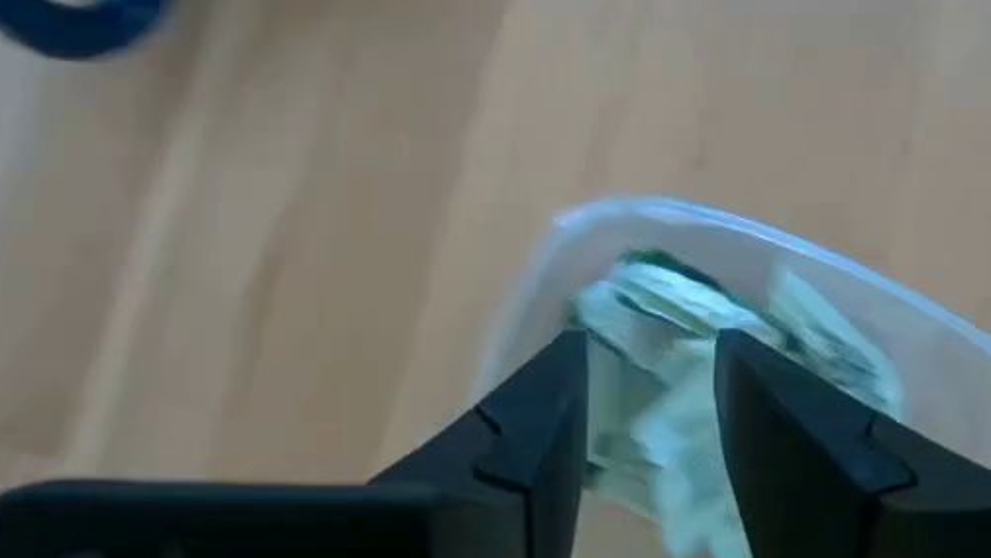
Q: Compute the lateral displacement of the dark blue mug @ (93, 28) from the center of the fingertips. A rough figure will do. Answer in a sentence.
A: Seen from the wrist camera, the dark blue mug @ (93, 28) is offset from the fingertips by 6 inches left.
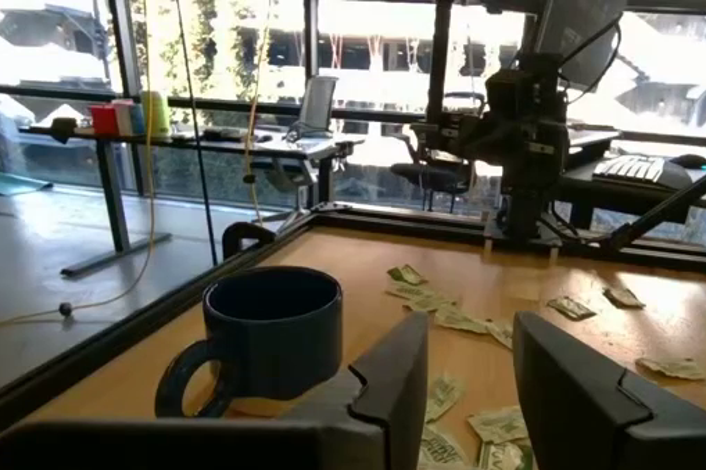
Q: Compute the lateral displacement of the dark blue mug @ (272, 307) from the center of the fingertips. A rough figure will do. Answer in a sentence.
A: Seen from the wrist camera, the dark blue mug @ (272, 307) is offset from the fingertips by 6 inches left.
